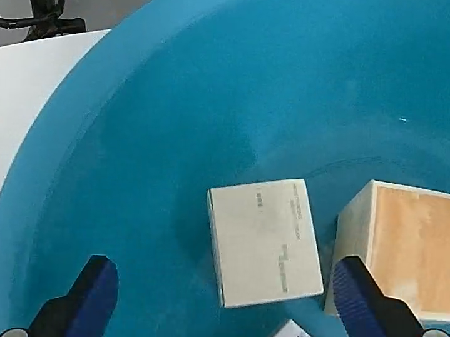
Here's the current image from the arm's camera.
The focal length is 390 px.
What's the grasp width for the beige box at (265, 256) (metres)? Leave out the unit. 0.042
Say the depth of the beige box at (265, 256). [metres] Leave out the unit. 0.153
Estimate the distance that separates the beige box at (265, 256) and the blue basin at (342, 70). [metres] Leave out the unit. 0.114
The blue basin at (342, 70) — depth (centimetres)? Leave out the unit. 20.4
